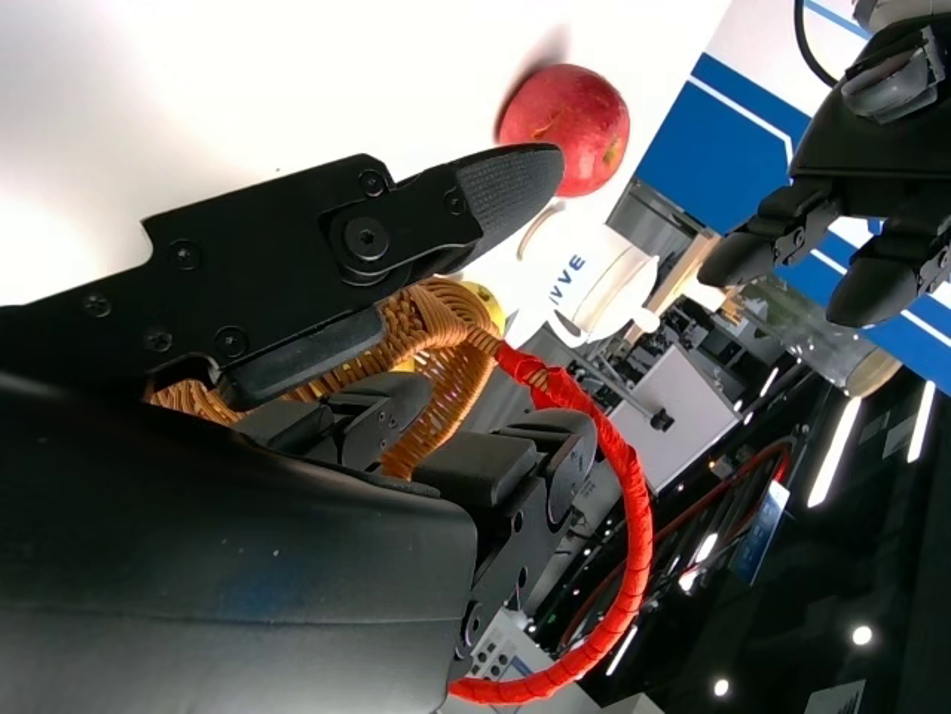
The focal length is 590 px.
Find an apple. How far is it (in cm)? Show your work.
Position in the image: (563, 125)
Opposite edges: (518, 82), (617, 169)
Span in the image = sqrt((617 - 518)^2 + (169 - 82)^2) = 132 px
Real span: about 8.0 cm
Distance from the camera = focal length * real span / span in the image = 590 * 8.0 / 132 = 35.8 cm
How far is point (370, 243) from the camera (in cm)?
8.2
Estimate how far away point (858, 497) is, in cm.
398.6
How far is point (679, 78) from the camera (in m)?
0.579
